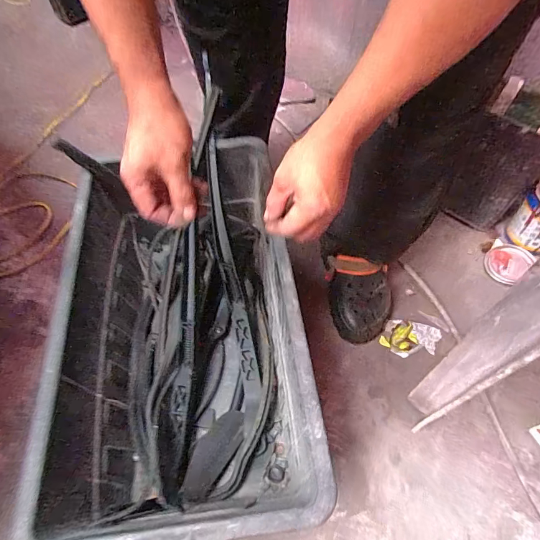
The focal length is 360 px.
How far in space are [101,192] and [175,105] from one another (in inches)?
14.19

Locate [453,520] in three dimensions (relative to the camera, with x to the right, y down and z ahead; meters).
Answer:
(0.285, 0.391, 0.544)

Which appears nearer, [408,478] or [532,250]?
[408,478]

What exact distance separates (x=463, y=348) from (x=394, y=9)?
0.401 metres

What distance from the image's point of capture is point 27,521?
1.090ft

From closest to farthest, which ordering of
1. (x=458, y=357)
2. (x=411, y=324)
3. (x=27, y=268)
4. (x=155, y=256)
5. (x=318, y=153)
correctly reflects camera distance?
(x=318, y=153) → (x=458, y=357) → (x=155, y=256) → (x=411, y=324) → (x=27, y=268)

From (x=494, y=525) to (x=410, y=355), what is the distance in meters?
0.285

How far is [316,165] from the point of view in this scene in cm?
37.6

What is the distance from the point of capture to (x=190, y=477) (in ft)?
1.719

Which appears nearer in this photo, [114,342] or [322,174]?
[322,174]

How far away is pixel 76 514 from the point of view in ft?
1.311

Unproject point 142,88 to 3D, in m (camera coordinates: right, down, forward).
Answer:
(-0.117, -0.165, 0.335)

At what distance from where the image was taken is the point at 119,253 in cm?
65.8

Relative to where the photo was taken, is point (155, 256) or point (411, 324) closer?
point (155, 256)

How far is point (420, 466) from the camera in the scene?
0.585 meters

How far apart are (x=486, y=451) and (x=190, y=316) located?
0.546 metres

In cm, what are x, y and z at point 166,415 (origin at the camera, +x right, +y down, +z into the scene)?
(-16.4, 23.1, 54.9)

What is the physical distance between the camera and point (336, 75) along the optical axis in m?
1.068

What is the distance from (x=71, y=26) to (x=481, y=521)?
2.039m

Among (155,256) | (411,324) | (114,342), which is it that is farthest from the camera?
(411,324)

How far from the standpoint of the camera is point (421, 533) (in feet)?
1.751

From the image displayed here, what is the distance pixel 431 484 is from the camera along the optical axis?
0.572 metres

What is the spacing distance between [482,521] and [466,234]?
0.571 m
